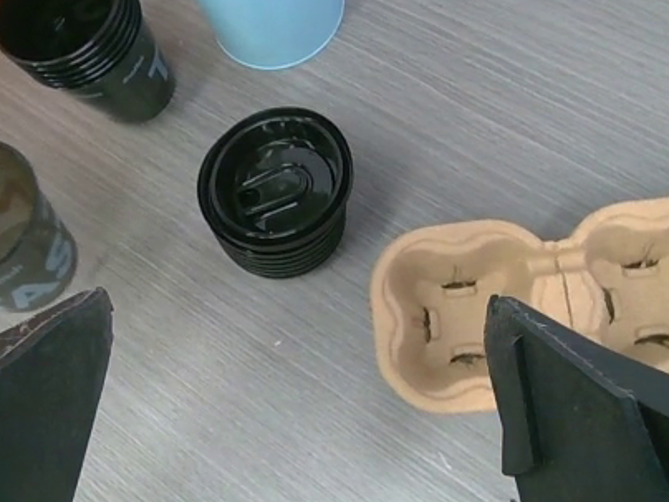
[request] left or right: which way must the brown two-hole cup carrier located at (580, 302) shift to be centred horizontally in the frame?
[reply] left
[request] If the camera-carrying gripper advances 23 cm, do the fingertips travel past the point even with the brown two-hole cup carrier located at (580, 302)?
[reply] yes
